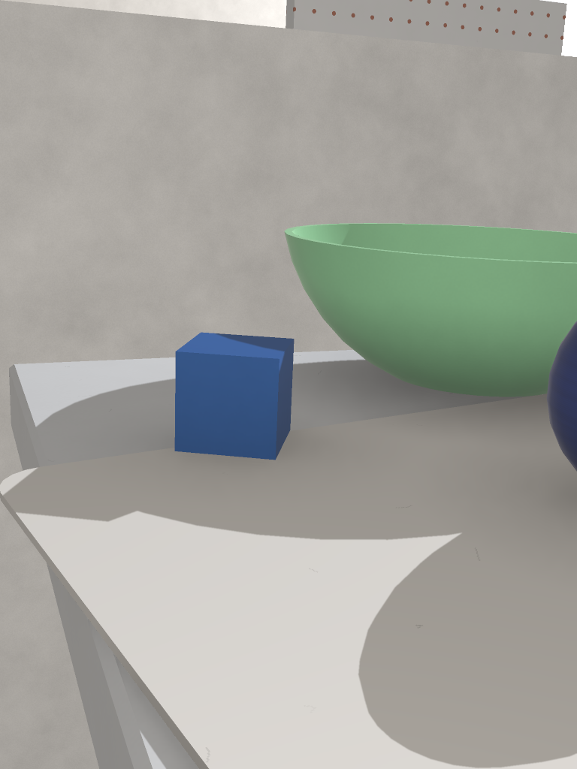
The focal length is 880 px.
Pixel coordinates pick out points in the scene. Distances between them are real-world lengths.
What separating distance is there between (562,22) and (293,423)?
4.436 ft

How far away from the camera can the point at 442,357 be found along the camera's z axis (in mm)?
299

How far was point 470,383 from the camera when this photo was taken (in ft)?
1.019

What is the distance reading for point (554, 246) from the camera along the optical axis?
0.404 metres

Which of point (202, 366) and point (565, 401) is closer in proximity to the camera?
point (565, 401)

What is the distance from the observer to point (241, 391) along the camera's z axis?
242mm

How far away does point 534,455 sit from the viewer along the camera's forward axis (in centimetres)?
25.9

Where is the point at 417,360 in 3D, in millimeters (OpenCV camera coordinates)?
(45, -9, 307)

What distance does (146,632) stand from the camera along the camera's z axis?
15.4cm

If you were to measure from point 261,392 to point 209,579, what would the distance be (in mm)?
76

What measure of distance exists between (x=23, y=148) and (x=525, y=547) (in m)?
0.454

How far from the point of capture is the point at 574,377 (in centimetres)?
20.7

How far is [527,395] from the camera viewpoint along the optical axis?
0.324 m

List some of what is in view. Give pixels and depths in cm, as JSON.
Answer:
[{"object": "cube", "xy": [234, 395], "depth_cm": 24.3}]

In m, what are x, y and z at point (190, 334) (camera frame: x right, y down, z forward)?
(-0.069, -0.035, 0.617)

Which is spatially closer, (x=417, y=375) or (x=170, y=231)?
(x=417, y=375)

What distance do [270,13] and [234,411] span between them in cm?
333.4

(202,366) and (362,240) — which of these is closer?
(202,366)
